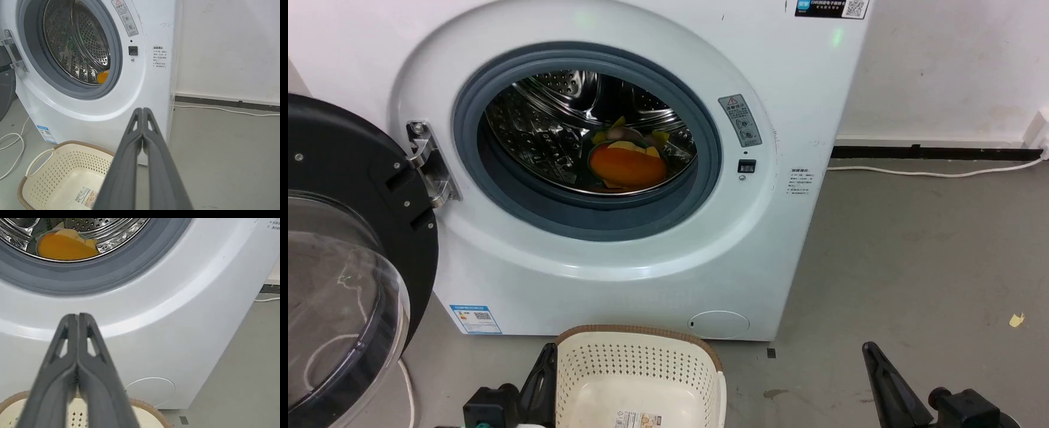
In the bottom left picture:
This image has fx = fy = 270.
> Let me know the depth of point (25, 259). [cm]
41.1
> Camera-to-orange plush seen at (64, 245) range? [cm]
53.6
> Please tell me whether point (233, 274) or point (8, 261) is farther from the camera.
point (233, 274)
